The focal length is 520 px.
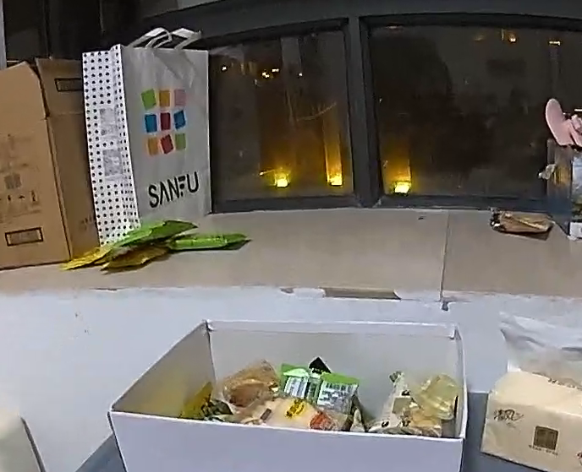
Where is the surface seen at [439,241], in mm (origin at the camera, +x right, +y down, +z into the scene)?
(234, 3, 804)

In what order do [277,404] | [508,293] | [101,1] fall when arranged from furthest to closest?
[101,1] → [508,293] → [277,404]

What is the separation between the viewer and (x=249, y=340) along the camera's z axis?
563 mm

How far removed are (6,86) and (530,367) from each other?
0.952 meters

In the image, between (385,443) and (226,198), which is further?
(226,198)

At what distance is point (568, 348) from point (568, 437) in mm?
82

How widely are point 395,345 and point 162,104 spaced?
29.51 inches

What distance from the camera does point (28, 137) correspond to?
867 mm

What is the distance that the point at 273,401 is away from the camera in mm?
434

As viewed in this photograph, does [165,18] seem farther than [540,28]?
Yes

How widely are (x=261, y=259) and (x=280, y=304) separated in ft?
0.492

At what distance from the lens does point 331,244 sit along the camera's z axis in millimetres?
825

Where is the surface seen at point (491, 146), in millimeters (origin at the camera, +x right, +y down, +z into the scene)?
(414, -204, 1035)

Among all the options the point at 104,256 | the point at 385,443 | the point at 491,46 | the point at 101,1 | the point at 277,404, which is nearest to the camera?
the point at 385,443

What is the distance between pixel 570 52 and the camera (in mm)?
934

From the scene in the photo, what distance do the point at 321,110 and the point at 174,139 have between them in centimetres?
32.4

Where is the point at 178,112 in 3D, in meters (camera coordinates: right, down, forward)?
(-0.241, -0.275, 1.094)

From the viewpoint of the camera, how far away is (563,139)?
89.8 cm

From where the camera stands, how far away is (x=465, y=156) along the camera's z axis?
1.059 meters

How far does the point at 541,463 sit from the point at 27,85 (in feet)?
3.171

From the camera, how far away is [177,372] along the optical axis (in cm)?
50.7

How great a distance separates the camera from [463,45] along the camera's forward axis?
1.007 metres
